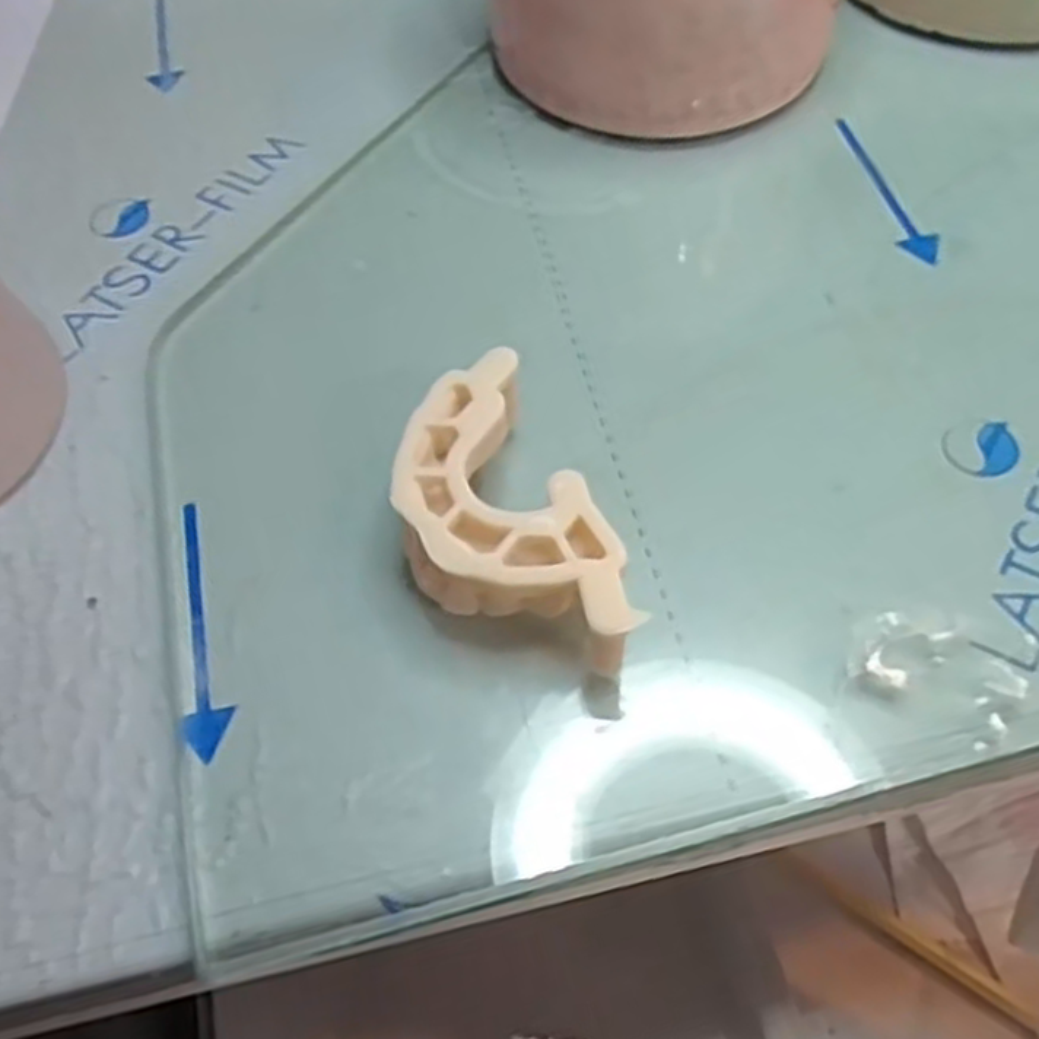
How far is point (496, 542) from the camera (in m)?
0.155
